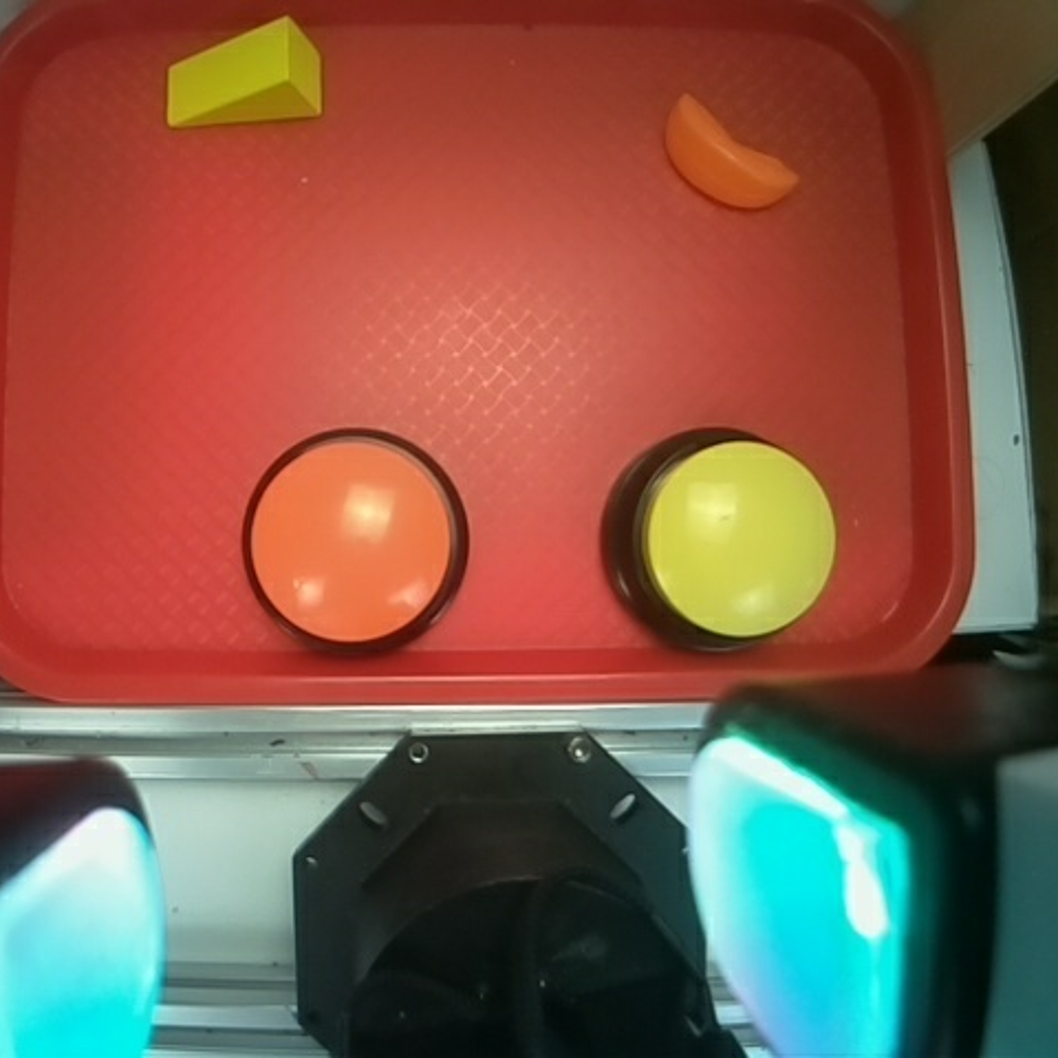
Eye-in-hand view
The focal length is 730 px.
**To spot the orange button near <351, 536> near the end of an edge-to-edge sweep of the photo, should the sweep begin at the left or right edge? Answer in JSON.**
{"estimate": "right"}

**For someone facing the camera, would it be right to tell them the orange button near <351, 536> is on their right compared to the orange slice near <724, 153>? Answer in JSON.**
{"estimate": "yes"}

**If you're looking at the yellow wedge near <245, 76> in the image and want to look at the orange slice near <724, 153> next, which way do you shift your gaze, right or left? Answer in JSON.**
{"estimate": "right"}

